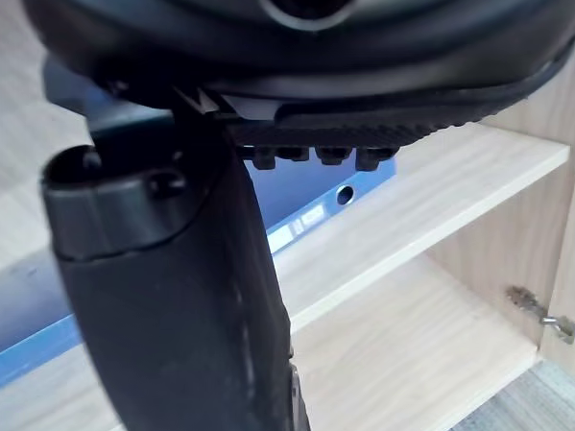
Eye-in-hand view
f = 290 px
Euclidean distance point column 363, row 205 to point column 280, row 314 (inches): 9
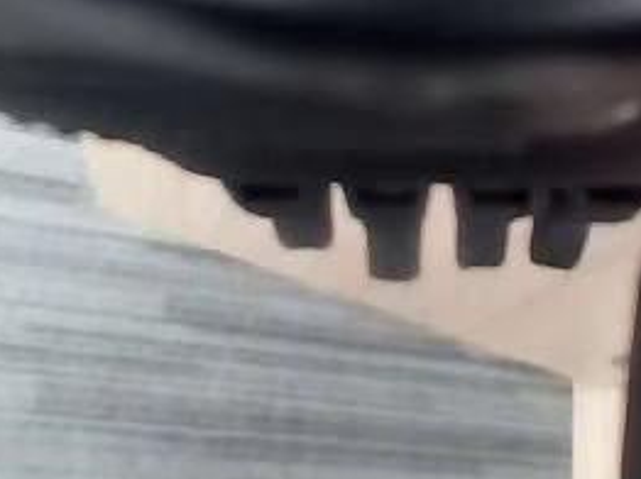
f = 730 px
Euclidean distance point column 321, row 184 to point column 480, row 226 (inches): 1
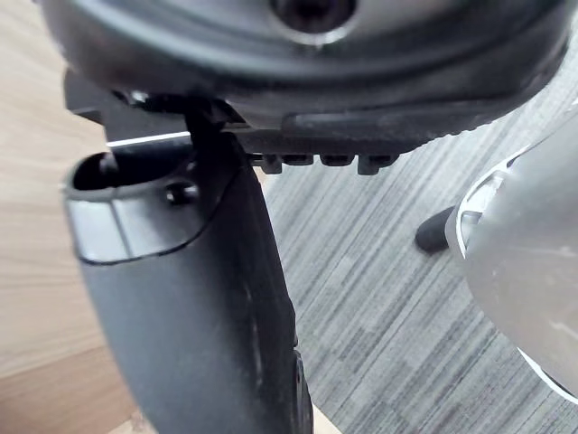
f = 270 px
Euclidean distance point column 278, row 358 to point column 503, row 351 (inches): 25
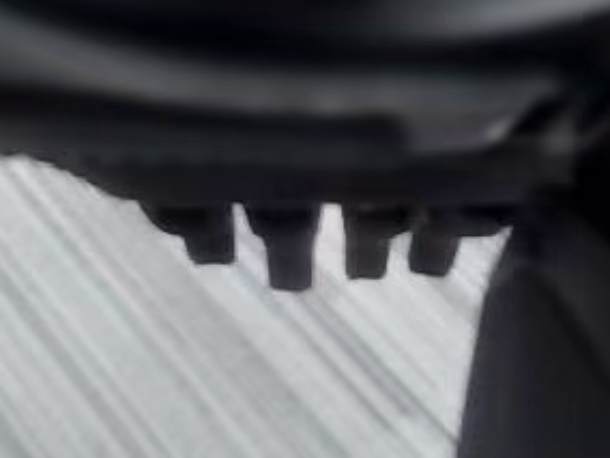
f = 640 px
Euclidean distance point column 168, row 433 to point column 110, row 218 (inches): 10
